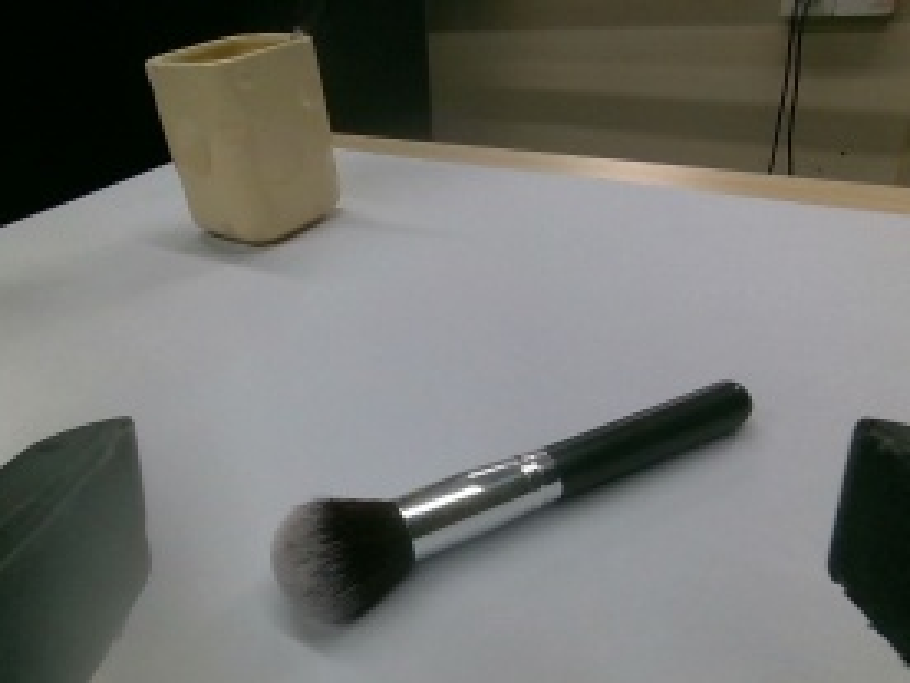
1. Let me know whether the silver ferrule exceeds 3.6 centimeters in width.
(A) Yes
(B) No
B
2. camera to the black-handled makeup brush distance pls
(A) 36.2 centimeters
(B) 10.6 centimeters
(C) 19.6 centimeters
C
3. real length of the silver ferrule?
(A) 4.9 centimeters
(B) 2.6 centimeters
A
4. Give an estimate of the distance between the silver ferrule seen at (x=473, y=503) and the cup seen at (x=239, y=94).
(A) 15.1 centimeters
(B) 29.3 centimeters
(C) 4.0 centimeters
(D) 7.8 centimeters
B
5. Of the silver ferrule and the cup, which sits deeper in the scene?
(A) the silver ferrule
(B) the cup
B
